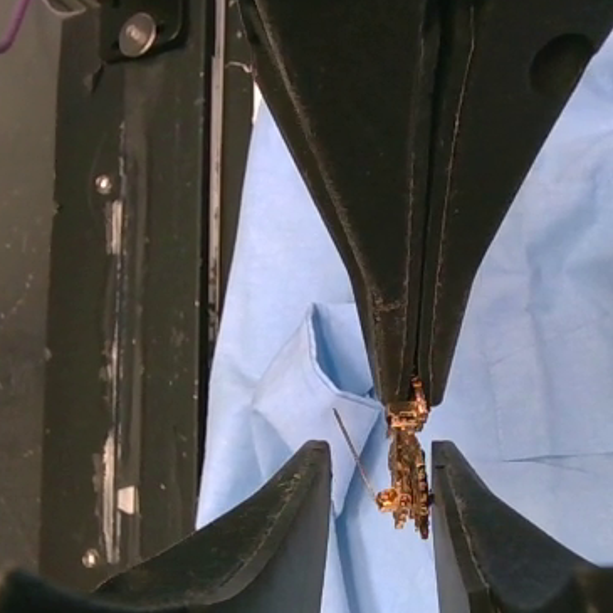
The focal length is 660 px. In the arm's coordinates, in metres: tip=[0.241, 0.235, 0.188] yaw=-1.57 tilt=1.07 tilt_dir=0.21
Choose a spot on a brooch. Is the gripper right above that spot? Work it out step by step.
Brooch: pixel (408, 466)
Where the gripper would land: (520, 465)
Error right in the picture: about 0.011 m (measured in the arm's xy plane; from this camera angle, the point appears left of the landing spot)
Error up in the picture: about -0.002 m
Picture right, in the arm's axes = (cos(yaw), sin(yaw)) = (cos(-1.57), sin(-1.57)) = (0.001, -1.000)
Picture up, in the arm's axes = (-sin(yaw), cos(yaw)) = (1.000, 0.001)
Move = error right * picture right + error up * picture up = 0.011 * (0.001, -1.000) + (-0.002) * (1.000, 0.001) = (-0.002, -0.011) m
Target = tip + move = (0.241, 0.235) + (-0.002, -0.011) = (0.239, 0.224) m
Length of the move = sqrt((-0.002)^2 + (-0.011)^2) = 0.011 m
Lined up (within 0.02 m)? 0.011 < 0.02, so yes
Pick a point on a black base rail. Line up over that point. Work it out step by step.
Black base rail: pixel (79, 335)
Where the gripper would land: (520, 465)
Error right in the picture: about -0.287 m
Error up in the picture: about 0.088 m
Picture right, in the arm's axes = (cos(yaw), sin(yaw)) = (cos(-1.57), sin(-1.57)) = (0.001, -1.000)
Picture up, in the arm's axes = (-sin(yaw), cos(yaw)) = (1.000, 0.001)
Move = error right * picture right + error up * picture up = -0.287 * (0.001, -1.000) + 0.088 * (1.000, 0.001) = (0.088, 0.287) m
Target = tip + move = (0.241, 0.235) + (0.088, 0.287) = (0.329, 0.522) m
Length of the move = sqrt(0.088^2 + 0.287^2) = 0.300 m
Lined up before moving (within 0.02 m)? 0.300 >= 0.02, so no
